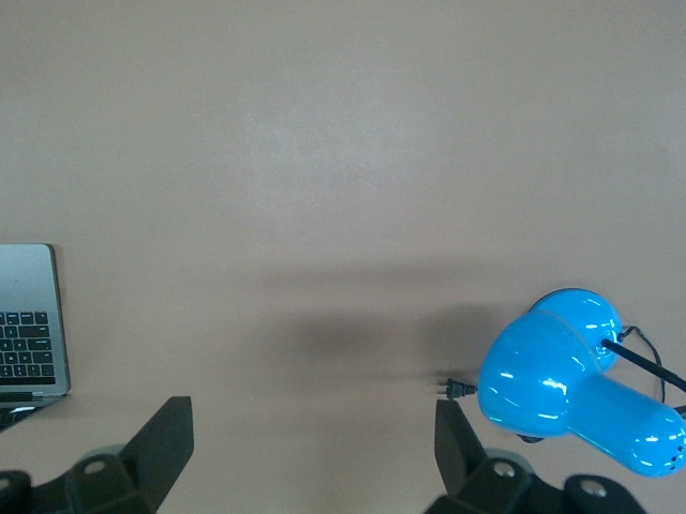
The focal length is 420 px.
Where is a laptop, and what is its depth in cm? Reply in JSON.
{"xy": [28, 321], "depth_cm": 55.4}
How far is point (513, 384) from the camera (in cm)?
34.1
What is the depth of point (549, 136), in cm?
53.7
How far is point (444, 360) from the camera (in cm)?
58.0
